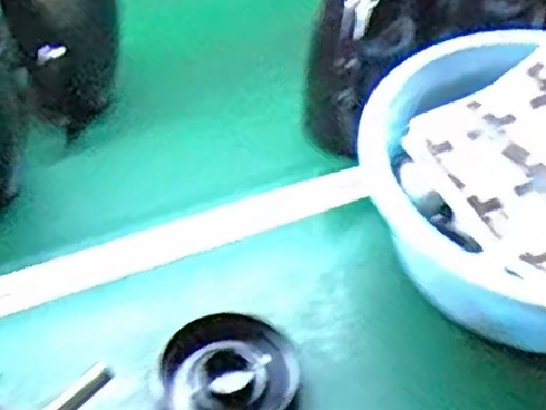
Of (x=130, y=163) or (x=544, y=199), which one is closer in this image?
(x=544, y=199)

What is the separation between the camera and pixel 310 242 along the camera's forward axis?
798mm

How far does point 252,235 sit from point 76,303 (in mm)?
188

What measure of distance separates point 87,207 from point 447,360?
0.46m

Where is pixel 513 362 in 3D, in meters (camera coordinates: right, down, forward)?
(0.234, 0.154, 0.740)

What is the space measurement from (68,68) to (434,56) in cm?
39.7

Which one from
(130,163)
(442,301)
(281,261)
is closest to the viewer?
(442,301)

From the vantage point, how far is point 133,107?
964 millimetres

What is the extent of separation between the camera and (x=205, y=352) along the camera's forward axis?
2.277 ft

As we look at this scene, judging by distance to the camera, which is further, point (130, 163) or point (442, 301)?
point (130, 163)

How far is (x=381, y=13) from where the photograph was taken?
2.688 ft

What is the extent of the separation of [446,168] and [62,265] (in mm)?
386

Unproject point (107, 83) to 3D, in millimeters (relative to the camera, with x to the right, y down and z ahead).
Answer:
(-195, -144, 928)

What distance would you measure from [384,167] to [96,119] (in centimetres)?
36.0

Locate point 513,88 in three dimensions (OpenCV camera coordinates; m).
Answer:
(0.255, -0.124, 0.813)

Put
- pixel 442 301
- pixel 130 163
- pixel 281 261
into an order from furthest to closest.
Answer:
pixel 130 163 → pixel 281 261 → pixel 442 301

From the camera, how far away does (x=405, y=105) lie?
78.1 cm

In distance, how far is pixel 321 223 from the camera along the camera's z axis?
822mm

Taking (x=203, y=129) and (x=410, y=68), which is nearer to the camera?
(x=410, y=68)

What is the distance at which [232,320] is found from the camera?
711 mm

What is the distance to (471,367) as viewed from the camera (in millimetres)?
739

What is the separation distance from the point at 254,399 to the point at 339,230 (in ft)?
0.75

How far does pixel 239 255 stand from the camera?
0.78 m
